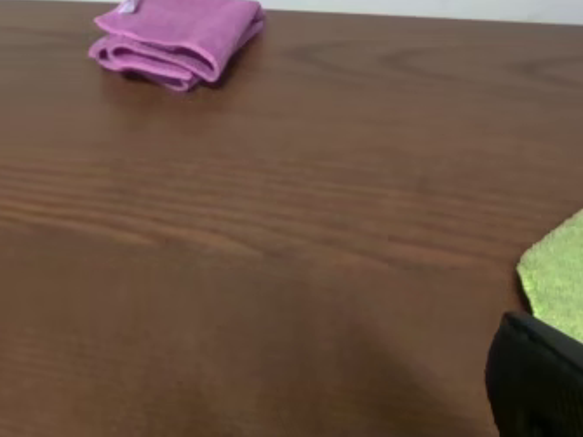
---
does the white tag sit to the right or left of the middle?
left
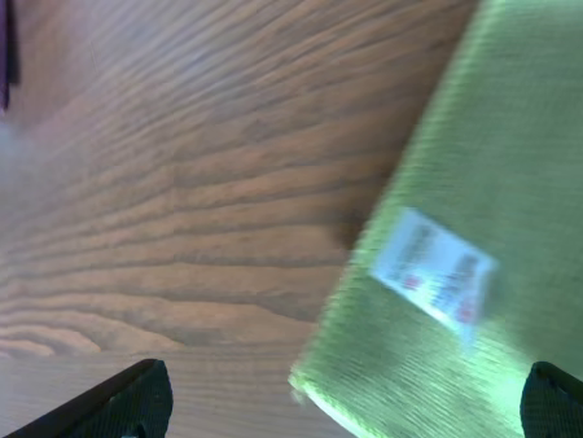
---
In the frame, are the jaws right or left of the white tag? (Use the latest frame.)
left
